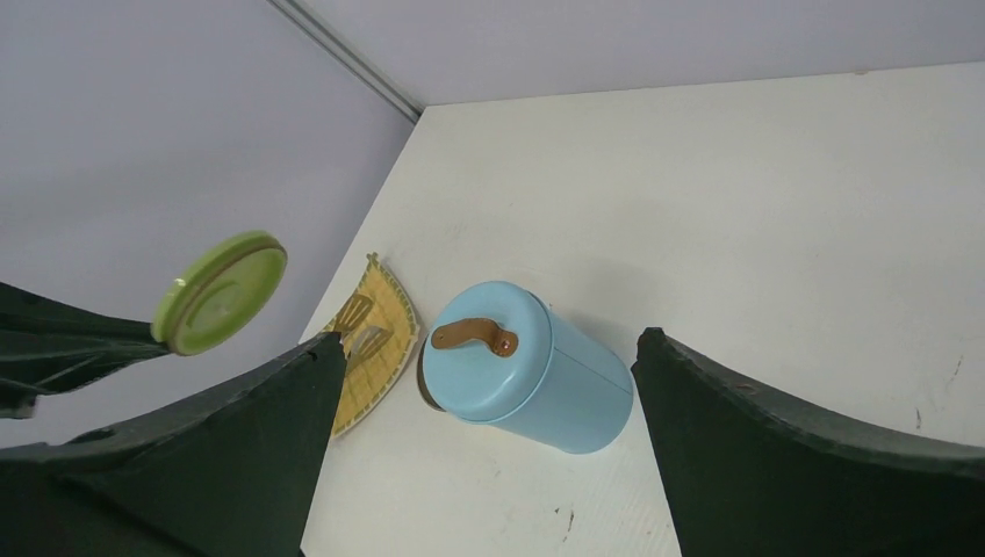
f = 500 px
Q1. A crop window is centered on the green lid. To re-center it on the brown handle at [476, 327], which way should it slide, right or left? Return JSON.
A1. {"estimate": "right"}

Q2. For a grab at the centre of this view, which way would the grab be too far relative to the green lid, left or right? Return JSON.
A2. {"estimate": "right"}

